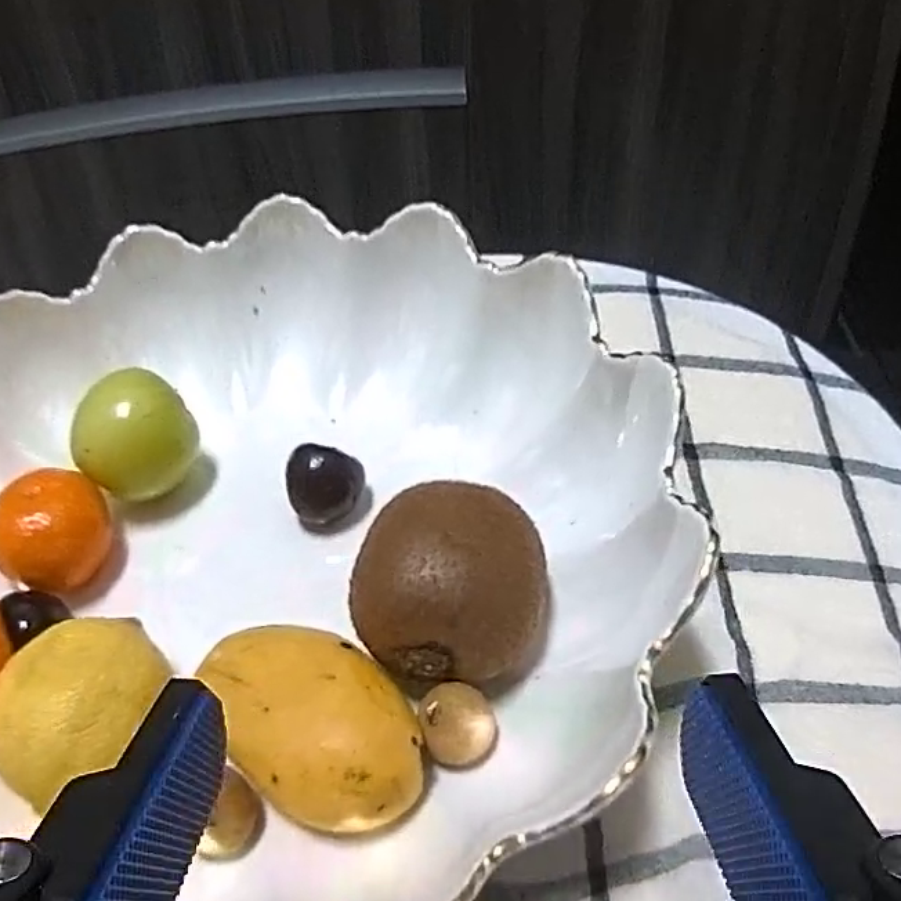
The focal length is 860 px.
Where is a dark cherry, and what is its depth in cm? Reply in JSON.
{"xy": [325, 482], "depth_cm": 29.2}
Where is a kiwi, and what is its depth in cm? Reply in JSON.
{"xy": [449, 582], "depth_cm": 23.1}
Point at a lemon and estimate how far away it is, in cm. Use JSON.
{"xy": [73, 717], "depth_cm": 20.5}
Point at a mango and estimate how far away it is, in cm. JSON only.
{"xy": [322, 727], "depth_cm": 21.6}
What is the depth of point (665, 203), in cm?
82.4
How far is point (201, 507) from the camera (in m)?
0.317
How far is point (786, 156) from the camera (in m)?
0.776
